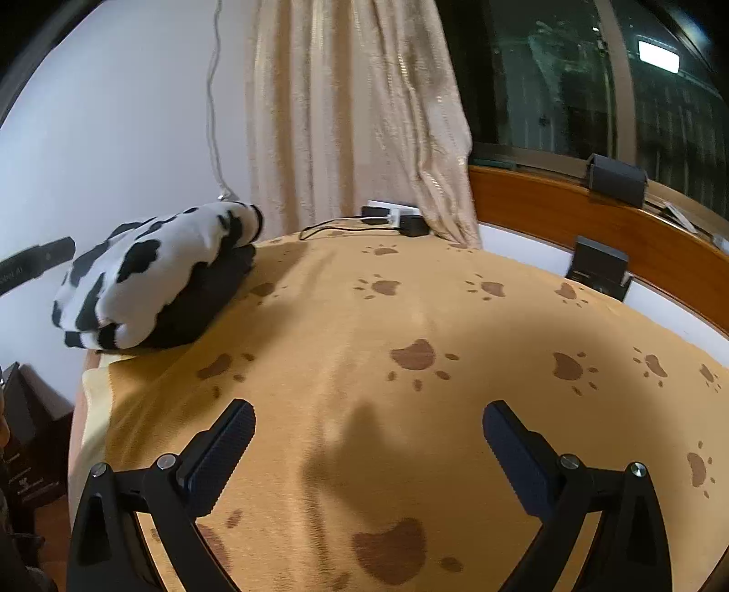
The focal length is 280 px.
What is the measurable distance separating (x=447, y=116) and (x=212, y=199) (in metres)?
0.97

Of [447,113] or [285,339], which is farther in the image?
[447,113]

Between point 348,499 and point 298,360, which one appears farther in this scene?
point 298,360

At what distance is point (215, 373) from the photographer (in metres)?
0.23

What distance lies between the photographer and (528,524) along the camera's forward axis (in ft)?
0.36

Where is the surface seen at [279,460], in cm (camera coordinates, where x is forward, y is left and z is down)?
(16.1, 5.9, 9.3)

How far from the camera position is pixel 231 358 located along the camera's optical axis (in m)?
0.25

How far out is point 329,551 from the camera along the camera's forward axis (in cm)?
11.0

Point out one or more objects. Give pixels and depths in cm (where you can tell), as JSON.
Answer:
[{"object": "wooden ledge", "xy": [570, 219], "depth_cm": 35.7}, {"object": "dark window", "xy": [592, 91]}, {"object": "orange paw-print blanket", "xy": [410, 319], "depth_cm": 30.4}]

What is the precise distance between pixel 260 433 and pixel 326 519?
8.0cm

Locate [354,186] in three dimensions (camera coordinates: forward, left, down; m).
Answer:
(0.747, 0.044, -0.383)

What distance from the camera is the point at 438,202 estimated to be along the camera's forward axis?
49.9cm

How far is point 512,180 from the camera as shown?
41.4cm

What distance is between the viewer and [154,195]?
802 mm

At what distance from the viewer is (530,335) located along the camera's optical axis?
0.27 metres

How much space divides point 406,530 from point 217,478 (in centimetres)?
10.8

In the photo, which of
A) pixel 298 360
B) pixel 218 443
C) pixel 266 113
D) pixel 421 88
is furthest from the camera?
pixel 266 113

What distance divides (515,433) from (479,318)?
0.790 feet
